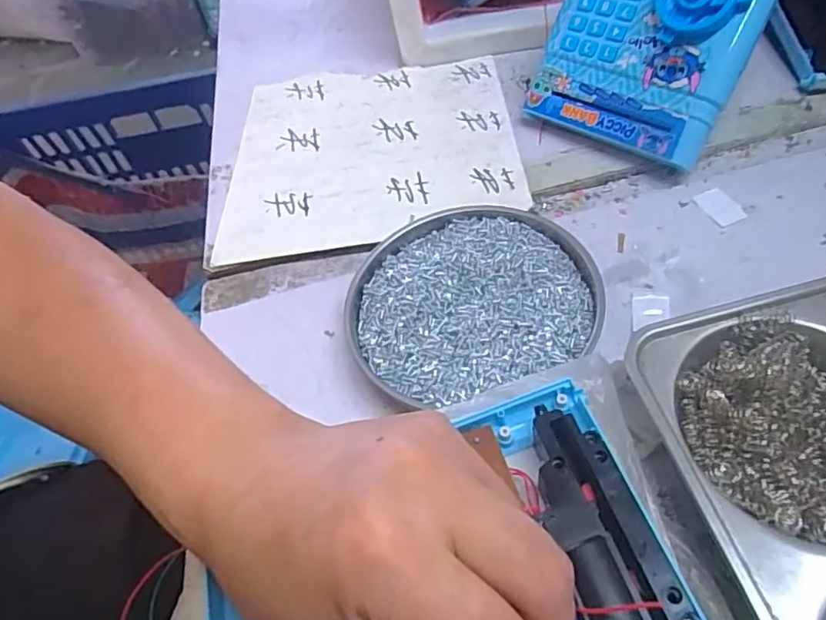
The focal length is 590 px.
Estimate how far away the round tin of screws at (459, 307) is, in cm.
32.8
